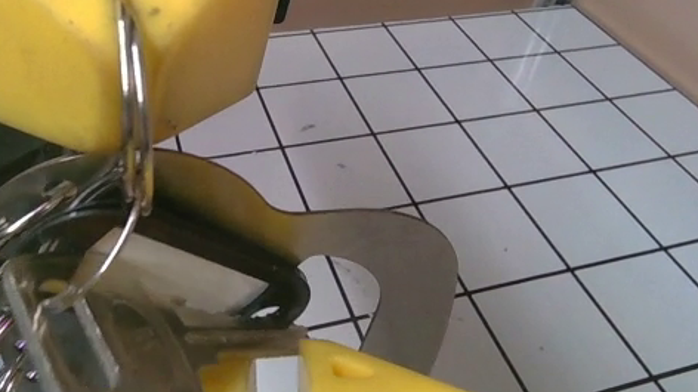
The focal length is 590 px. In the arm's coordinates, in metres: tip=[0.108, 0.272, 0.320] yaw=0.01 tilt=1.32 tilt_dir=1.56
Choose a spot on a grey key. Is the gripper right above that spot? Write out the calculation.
Grey key: at (110, 349)
Spot straight below the gripper: (276, 372)
Error right in the picture ≈ -0.022 m
Error up in the picture ≈ -0.010 m, after correcting for the viewing angle (in raw pixels, the point is above the landing spot)
Picture right, in the arm's axes = (cos(yaw), sin(yaw)) = (cos(0.01), sin(0.01)) = (1.000, 0.010)
Picture up, in the arm's axes = (-sin(yaw), cos(yaw)) = (-0.010, 1.000)
Move = error right × picture right + error up × picture up = -0.022 × (1.000, 0.010) + (-0.010) × (-0.010, 1.000) = (-0.022, -0.010) m
Goal = tip + move = (0.108, 0.272) + (-0.022, -0.010) = (0.086, 0.262) m
Distance to move = √((-0.022)² + (-0.010)²) = 0.024 m
Lined up (within 0.02 m)? 0.024 ≥ 0.02, so no
